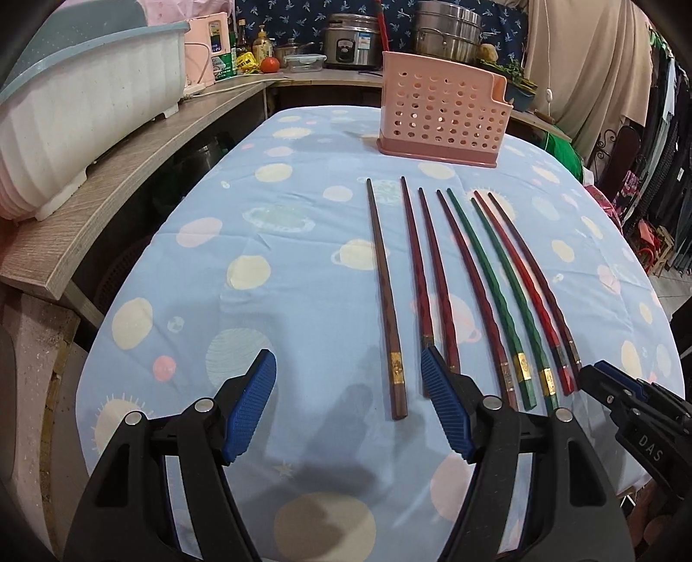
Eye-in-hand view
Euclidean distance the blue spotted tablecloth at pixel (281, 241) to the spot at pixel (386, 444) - 17.0 cm.
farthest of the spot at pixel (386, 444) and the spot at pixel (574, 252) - The spot at pixel (574, 252).
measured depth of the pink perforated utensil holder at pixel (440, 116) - 28.2 cm.
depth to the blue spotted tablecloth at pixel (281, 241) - 21.7 cm.
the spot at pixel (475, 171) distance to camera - 31.9 cm.
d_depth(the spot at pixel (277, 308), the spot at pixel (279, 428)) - 5.0 cm.
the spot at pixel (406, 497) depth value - 10.3 cm.
